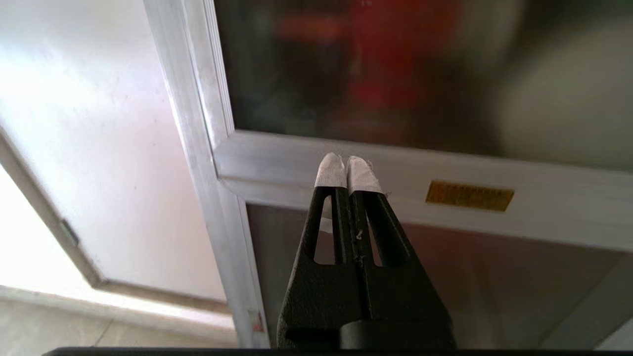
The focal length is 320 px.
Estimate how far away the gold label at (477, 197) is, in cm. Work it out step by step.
True size ~ 8.8 cm
Edges: (427, 191), (510, 201)
Size in the image = sqrt((510 - 427)**2 + (201 - 191)**2) = 84 px
Distance from the camera = focal length * true size / size in the image = 320 * 8.8 / 84 = 33.5 cm
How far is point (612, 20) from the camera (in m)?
0.242
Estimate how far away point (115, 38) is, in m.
0.567
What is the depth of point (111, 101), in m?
0.651
